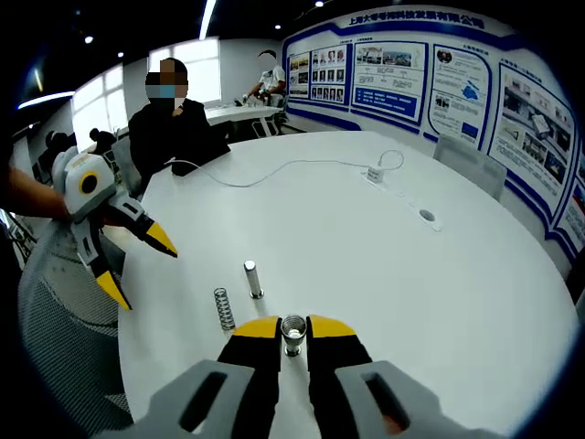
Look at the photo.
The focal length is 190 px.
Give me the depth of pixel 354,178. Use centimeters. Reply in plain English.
The z-distance from the camera to pixel 354,178 is 47.3 cm.
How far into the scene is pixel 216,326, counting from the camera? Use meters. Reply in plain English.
Relative to the camera, pixel 216,326 sits at a depth of 0.186 m.
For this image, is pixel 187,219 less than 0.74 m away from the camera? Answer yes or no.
yes
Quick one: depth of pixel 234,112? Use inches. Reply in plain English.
From the viewpoint of this photo, pixel 234,112 is 72.5 in away.
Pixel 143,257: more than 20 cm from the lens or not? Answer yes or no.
yes
